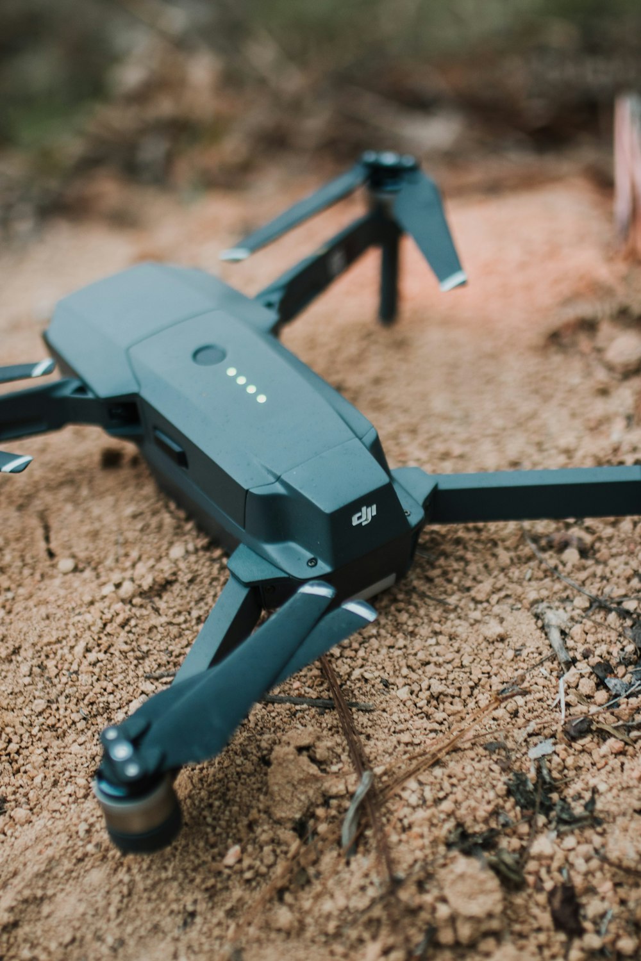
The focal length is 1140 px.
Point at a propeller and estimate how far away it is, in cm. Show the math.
Location: (399, 205)
Edge pixels: (226, 250), (443, 213)
Size in the image = sqrt((443 - 226)^2 + (250 - 213)^2) = 220 px
True size ≈ 10.8 cm
Distance from the camera = focal length * true size / size in the image = 1140 * 10.8 / 220 = 56.0 cm
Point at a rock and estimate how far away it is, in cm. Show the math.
Location: (472, 899)
Edge pixels: (459, 856), (482, 934)
Size in the image = sqrt((482 - 459)^2 + (934 - 856)^2) = 81 px
True size ≈ 2.6 cm
Distance from the camera = focal length * true size / size in the image = 1140 * 2.6 / 81 = 36.6 cm
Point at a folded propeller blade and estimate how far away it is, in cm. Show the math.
Location: (233, 684)
Edge pixels: (144, 751), (332, 588)
Size in the image = sqrt((332 - 144)^2 + (751 - 588)^2) = 249 px
True size ≈ 8.1 cm
Distance from the camera = focal length * true size / size in the image = 1140 * 8.1 / 249 = 37.1 cm
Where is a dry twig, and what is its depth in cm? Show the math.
Location: (358, 764)
Edge pixels: (325, 655), (391, 881)
Size in the image = sqrt((391 - 325)^2 + (881 - 655)^2) = 235 px
True size ≈ 8.5 cm
Distance from the camera = focal length * true size / size in the image = 1140 * 8.5 / 235 = 41.2 cm
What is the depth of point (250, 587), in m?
0.413
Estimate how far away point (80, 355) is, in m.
0.486
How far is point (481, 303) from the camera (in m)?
0.658
